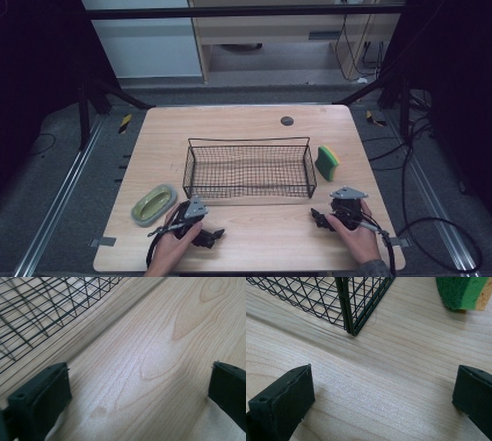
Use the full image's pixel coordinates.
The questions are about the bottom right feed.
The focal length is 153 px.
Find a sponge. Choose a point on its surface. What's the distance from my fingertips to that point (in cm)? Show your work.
Where the fingertips would meet: pixel (382, 370), depth ≈ 11.2 cm
Sponge: pixel (467, 290), depth ≈ 10.6 cm
Forward = object depth - fingertip depth = 10.6 - 11.2 = -0.6 cm
Right of the fingertips ≈ 6.0 cm
Down from the fingertips ≈ -5.6 cm
Distance = √(forward² + right² + down²) = √((-0.6)² + 6.0² + (-5.6)²) = 8.2 cm
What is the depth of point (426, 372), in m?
0.104
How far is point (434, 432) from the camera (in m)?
0.088
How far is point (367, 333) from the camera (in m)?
0.120
